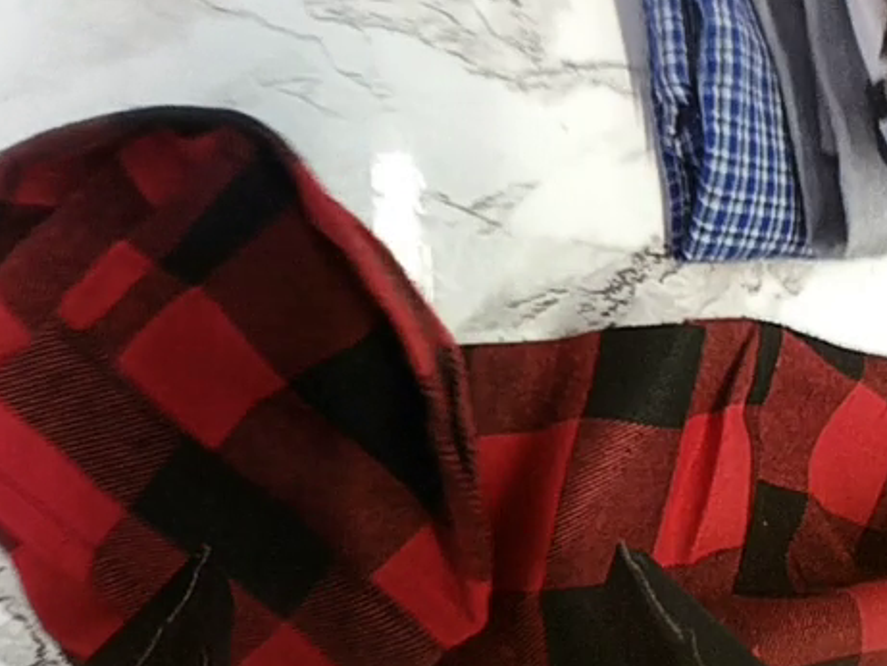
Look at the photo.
> Is the closest approach of the TCP's axis to the cloth @ (183, 364) within 2 cm? True or false?
false
> Along the approach direction, how far is the cloth @ (183, 364) past the fingertips (cm)? Leave out the unit.
3.3
